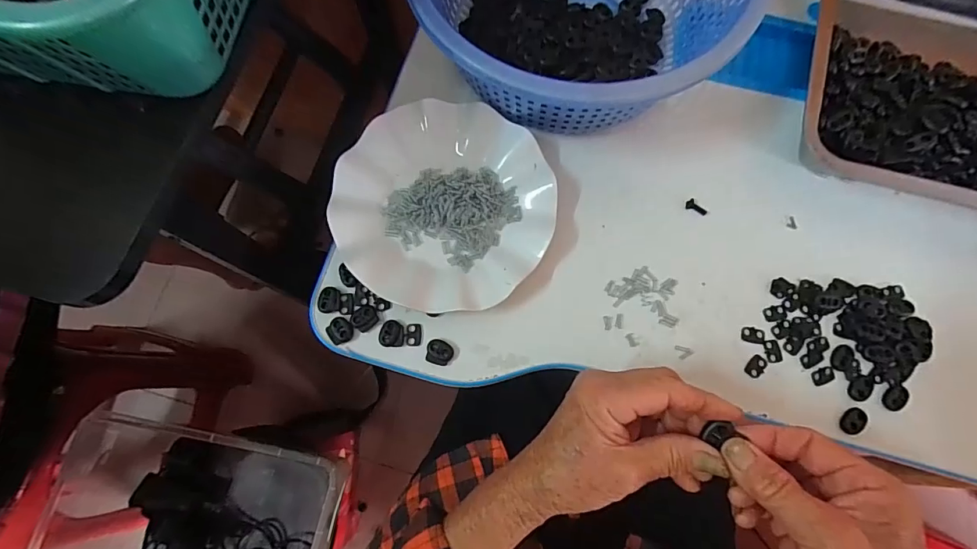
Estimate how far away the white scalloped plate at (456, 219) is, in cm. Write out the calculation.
Endpoints: (326, 208), (556, 208)
Real span ≈ 19.4 cm
Span in the image = 556 - 326 = 230 px
Focal length ≈ 440 px
Distance from the camera = focal length × real span / span in the image = 440 × 19.4 / 230 = 37.1 cm
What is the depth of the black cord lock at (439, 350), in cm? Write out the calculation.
Endpoints: (426, 352), (454, 352)
Real span ≈ 2.2 cm
Span in the image = 454 - 426 = 28 px
Distance from the camera = focal length × real span / span in the image = 440 × 2.2 / 28 = 34.6 cm
